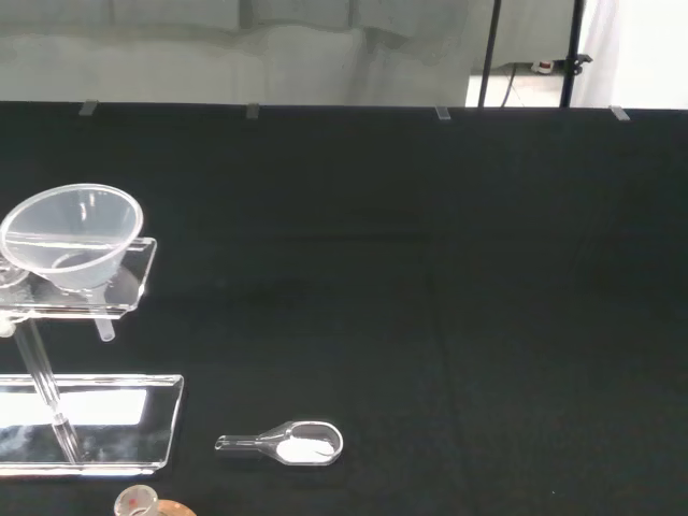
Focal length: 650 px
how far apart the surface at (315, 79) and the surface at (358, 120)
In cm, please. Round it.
I'd say 40 cm.
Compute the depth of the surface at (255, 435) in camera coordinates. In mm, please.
Maybe 568 mm.
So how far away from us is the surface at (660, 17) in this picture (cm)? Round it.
Approximately 128 cm.
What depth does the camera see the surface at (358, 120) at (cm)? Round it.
About 101 cm.
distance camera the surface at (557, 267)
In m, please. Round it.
Roughly 0.76 m.
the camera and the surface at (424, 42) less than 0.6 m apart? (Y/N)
N
